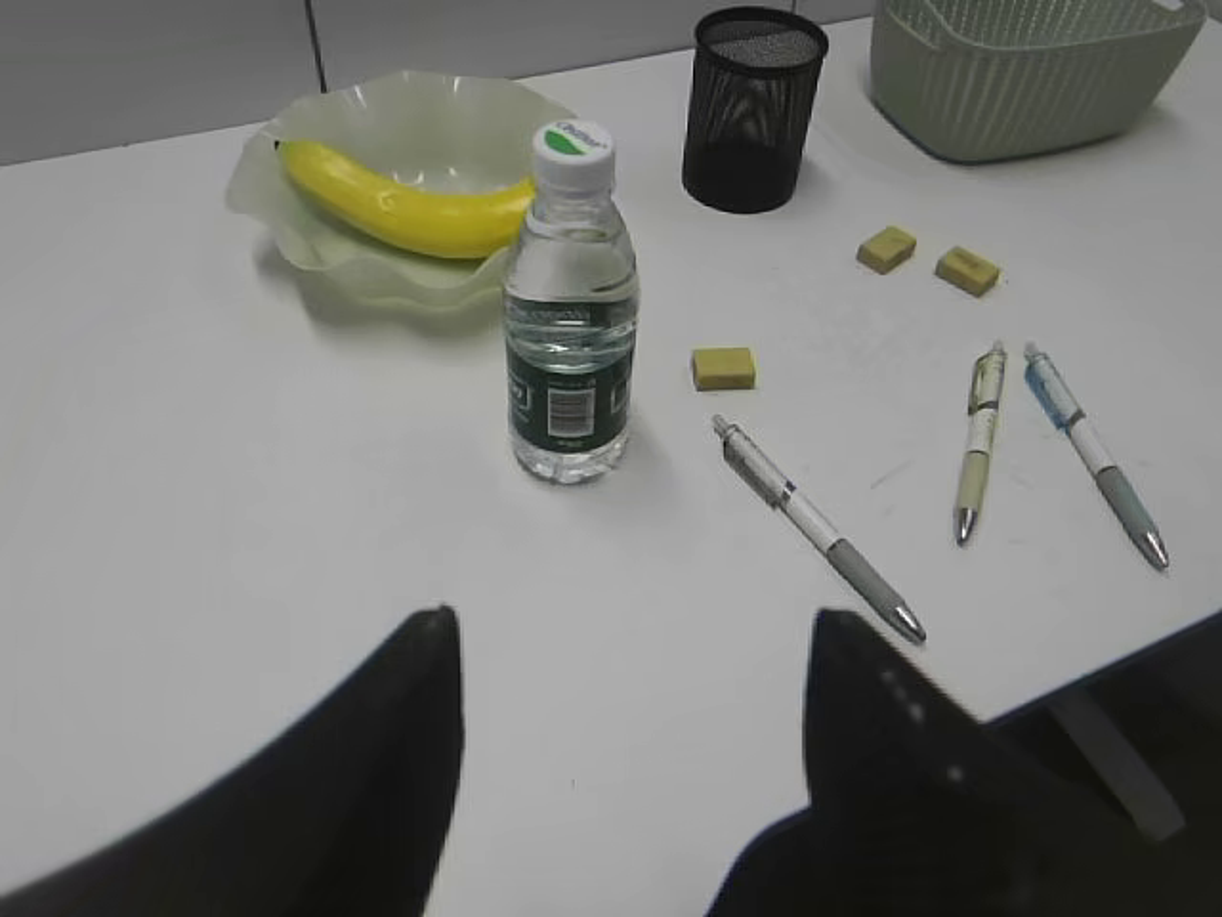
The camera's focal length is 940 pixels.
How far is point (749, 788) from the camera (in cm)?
35.6
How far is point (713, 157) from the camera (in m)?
0.601
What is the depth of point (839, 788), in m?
0.104
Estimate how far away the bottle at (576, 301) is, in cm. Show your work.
Real size ~ 5.4 cm
Opposite edges: (505, 301), (636, 301)
Size in pixels = 636 - 505 = 131 px
Depth = focal length * real size / size in pixels = 940 * 5.4 / 131 = 38.7 cm
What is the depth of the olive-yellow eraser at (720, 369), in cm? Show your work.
Real size ~ 3.4 cm
Opposite edges: (692, 369), (755, 369)
Size in pixels = 755 - 692 = 63 px
Depth = focal length * real size / size in pixels = 940 * 3.4 / 63 = 50.7 cm
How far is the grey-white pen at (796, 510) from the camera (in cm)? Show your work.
Real size ~ 14.6 cm
Opposite edges: (712, 423), (922, 642)
Size in pixels = sqrt((922 - 712)**2 + (642 - 423)**2) = 303 px
Depth = focal length * real size / size in pixels = 940 * 14.6 / 303 = 45.3 cm
